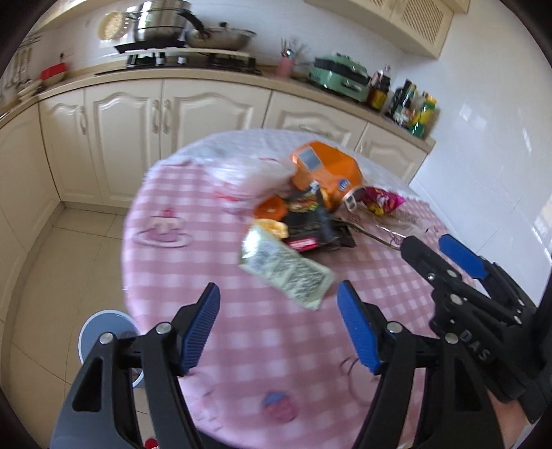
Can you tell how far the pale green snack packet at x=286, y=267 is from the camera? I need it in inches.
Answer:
7 inches
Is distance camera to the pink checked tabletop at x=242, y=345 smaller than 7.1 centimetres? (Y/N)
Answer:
N
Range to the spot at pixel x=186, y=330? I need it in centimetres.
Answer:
7 centimetres
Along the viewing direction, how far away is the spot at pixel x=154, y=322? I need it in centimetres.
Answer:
12 centimetres
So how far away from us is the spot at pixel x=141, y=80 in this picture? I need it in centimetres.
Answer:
51 centimetres
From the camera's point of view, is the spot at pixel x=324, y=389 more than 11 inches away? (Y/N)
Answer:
N
